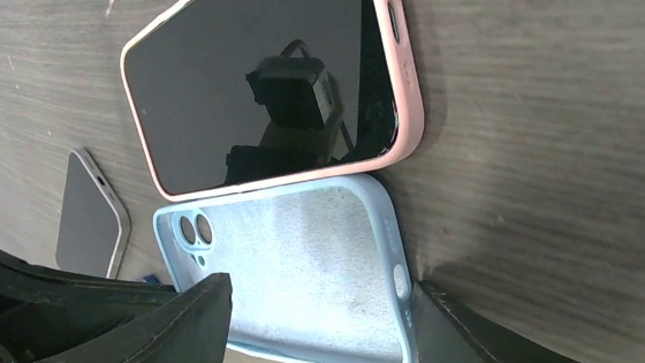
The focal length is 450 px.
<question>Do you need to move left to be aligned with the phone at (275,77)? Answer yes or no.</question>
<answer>Yes.</answer>
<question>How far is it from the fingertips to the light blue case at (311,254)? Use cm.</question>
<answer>Right now, the light blue case at (311,254) is 2.8 cm from the gripper tips.</answer>
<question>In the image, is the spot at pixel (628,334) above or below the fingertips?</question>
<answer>The spot at pixel (628,334) appears below the fingertips in the image.</answer>
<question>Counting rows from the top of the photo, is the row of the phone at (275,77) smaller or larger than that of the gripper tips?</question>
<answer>The row number is smaller for the phone at (275,77).</answer>
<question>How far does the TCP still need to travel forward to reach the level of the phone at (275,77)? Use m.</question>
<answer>The fingertips would draw even with the phone at (275,77) after a forward move of 0.055 m.</answer>
